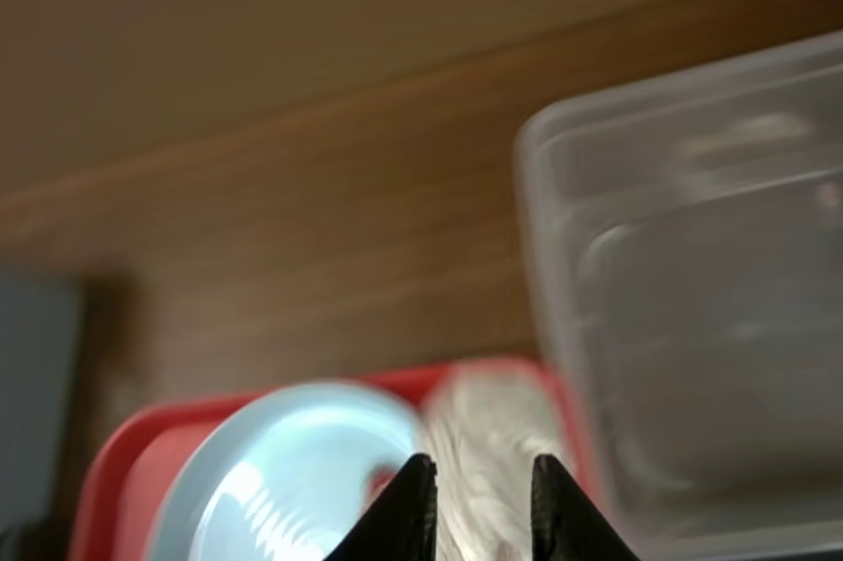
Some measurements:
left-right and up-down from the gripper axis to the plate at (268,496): Left by 12.2 cm / down by 15.7 cm.
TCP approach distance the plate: 14.4 cm.
